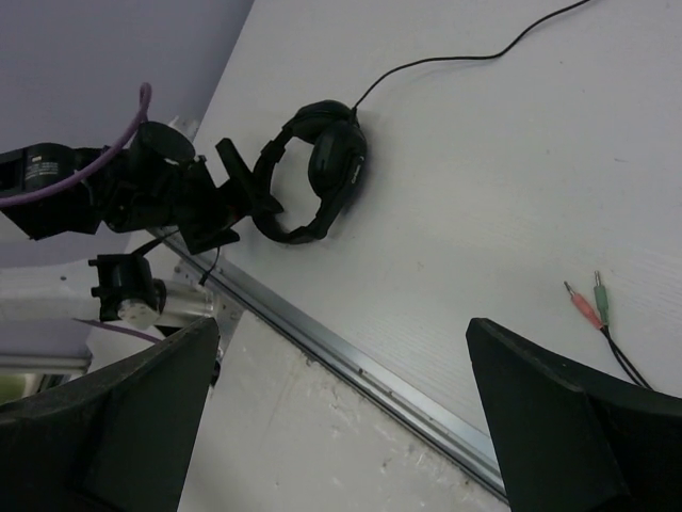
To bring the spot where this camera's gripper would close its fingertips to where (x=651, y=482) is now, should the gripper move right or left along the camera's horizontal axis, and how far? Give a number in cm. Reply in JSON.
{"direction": "right", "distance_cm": 4.7}

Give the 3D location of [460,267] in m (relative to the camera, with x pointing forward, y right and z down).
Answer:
(0.425, 0.116, 0.008)

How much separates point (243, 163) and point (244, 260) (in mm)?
167

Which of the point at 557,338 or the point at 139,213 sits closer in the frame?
the point at 557,338

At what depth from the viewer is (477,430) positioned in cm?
37.9

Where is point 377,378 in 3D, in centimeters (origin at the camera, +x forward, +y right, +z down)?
(44.9, 3.4, 12.8)

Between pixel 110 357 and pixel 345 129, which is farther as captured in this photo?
pixel 110 357

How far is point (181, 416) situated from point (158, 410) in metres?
0.016

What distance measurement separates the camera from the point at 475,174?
1.442ft

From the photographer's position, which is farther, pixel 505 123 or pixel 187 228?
pixel 187 228

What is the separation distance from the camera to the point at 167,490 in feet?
0.348

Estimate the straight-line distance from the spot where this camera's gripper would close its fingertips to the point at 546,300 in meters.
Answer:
0.287

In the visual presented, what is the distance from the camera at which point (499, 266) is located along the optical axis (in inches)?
15.86

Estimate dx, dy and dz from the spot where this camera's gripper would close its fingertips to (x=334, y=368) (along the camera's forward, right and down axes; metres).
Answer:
(0.335, -0.012, 0.103)

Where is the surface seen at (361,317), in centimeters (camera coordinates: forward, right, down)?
(48.1, 1.8, 6.7)

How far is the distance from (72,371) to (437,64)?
2.774 feet

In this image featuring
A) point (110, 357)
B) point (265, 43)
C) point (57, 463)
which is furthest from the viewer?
point (110, 357)

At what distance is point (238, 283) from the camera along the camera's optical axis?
2.044 ft

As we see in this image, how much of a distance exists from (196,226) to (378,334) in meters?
0.242

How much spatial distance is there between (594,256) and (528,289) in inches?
2.39

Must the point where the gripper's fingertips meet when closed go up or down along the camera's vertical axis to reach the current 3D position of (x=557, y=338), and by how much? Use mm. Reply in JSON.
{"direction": "down", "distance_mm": 45}

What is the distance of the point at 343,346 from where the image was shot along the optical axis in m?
0.485

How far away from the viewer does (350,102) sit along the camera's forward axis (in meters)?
0.573

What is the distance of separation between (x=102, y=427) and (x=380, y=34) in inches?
23.78

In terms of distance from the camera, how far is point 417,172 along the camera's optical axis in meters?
0.483

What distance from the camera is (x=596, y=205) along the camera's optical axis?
0.365 m

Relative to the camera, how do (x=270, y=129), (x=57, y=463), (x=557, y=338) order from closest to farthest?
1. (x=57, y=463)
2. (x=557, y=338)
3. (x=270, y=129)
